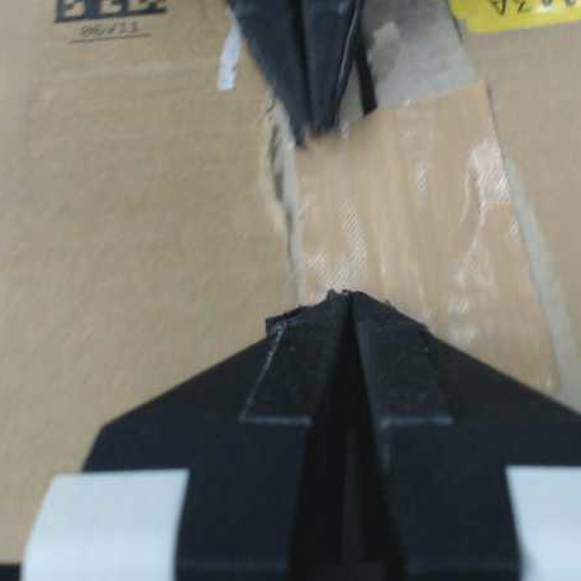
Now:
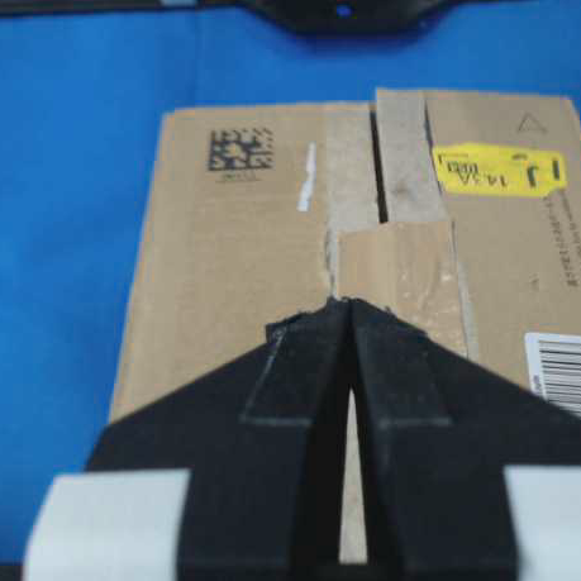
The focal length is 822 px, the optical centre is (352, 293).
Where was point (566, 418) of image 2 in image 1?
on the gripper
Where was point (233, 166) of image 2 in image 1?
[99, 12]
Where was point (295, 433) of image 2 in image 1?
on the gripper
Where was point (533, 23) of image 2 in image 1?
out of view
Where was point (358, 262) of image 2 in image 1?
[331, 187]
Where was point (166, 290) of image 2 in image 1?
out of view
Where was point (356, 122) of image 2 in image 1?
out of view
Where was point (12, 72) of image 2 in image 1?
out of view
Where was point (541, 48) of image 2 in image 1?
out of view
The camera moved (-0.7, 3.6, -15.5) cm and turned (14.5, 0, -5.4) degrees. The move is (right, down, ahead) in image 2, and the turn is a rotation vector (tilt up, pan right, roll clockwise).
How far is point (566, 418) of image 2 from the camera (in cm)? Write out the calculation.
Match in image 1: it moves with the camera, so can't triangulate
Depth by eye ≈ 9.9 cm
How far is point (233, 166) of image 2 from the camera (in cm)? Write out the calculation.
Match in image 1: (99, 12)
Lens distortion: small
Corrected for the turn = (99, 12) rotated by (-14.5, 0, 5.4) degrees = (129, 209)
Disparity in x = 129 − 233 = -104 px
Pixels from centre = 129 − 352 = -223 px
Depth = (focal length × move right − pixels from centre × move ahead) ÷ disparity = (822 × (-0.7) − (-223) × (-15.5)) ÷ (-104) = (-575.4 − 3456.5) ÷ (-104) = -4031.9 ÷ (-104) = 38.8 cm
